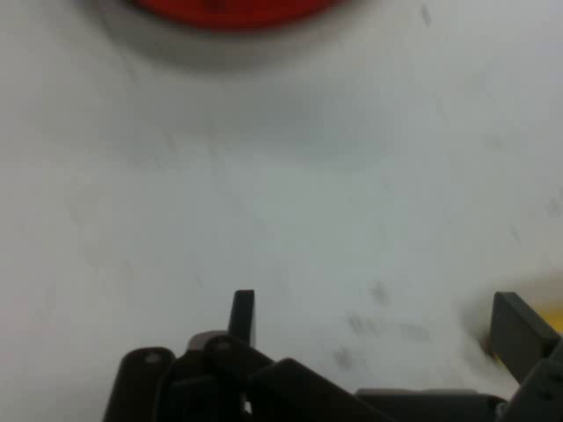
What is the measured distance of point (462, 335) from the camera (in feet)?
1.05

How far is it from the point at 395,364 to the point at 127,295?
17.1 cm

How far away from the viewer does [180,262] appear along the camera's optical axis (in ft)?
1.09

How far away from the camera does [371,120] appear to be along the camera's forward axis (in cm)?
31.2

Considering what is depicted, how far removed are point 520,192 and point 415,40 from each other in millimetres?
106

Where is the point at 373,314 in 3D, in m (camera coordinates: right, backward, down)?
(0.055, -0.323, 0.063)

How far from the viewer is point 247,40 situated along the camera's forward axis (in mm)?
315

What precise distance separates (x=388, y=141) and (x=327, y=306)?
10.6 cm

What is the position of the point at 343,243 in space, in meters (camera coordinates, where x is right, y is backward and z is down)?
(0.037, -0.321, 0.020)

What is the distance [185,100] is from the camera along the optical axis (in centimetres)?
32.2

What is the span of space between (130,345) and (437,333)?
19.0 centimetres

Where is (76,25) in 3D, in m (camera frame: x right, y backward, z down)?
(-0.123, -0.323, -0.112)

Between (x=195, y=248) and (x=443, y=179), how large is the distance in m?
0.15

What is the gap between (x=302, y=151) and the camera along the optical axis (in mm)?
318

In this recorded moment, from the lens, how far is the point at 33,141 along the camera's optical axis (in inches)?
13.08

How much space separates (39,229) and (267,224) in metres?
0.14

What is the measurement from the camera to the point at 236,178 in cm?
32.3

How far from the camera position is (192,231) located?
0.33m
